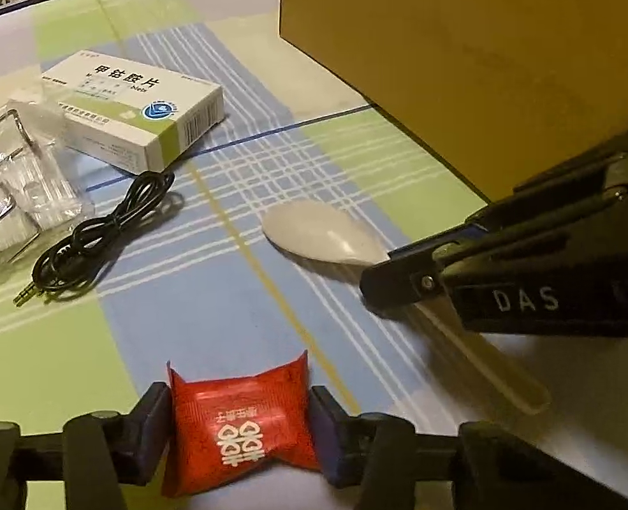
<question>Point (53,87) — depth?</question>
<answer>Around 0.247 m.</answer>
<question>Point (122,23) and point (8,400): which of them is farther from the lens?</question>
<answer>point (122,23)</answer>
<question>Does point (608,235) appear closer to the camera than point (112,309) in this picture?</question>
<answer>Yes.</answer>
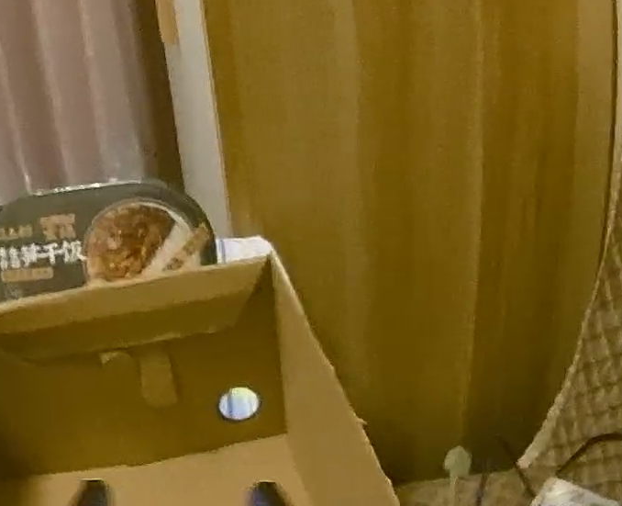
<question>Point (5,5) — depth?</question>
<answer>Around 1.296 m.</answer>
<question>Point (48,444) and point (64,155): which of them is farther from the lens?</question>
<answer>point (64,155)</answer>
